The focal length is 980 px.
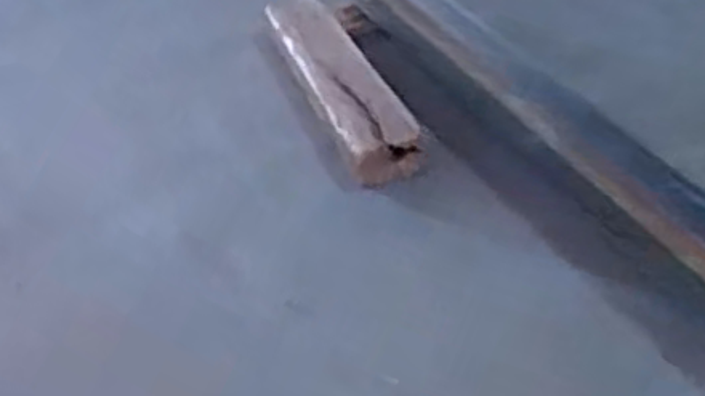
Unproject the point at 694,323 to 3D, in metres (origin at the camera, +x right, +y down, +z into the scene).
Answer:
(0.284, 0.104, 0.841)

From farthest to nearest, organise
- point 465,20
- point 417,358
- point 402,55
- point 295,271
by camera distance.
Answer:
point 402,55 → point 465,20 → point 295,271 → point 417,358

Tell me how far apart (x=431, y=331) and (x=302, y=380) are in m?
0.132

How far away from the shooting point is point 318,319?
937 millimetres

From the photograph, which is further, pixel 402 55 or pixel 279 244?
pixel 402 55

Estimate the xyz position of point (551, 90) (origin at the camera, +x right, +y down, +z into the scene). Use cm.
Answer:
(21.3, -11.5, 107.0)

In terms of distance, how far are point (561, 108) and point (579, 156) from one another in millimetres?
64

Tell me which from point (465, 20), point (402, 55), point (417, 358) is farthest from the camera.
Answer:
point (402, 55)

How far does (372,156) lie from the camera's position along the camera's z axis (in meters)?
1.068

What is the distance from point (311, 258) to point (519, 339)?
0.780ft

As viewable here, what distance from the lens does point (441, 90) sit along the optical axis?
1191 millimetres

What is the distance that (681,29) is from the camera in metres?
1.367

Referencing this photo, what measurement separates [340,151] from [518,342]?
1.042 ft

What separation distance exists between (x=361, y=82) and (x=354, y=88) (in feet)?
0.050

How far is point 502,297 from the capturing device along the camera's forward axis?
94.2 cm

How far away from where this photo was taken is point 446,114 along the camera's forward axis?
3.843 ft

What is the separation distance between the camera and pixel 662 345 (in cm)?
83.9

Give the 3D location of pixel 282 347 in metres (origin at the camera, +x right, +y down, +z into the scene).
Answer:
(-0.066, 0.141, 0.923)

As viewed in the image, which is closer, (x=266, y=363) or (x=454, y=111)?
(x=266, y=363)

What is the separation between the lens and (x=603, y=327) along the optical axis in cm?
87.9

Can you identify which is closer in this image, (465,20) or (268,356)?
(268,356)

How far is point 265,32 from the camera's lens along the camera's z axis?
4.634 ft

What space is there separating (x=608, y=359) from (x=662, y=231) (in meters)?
0.140
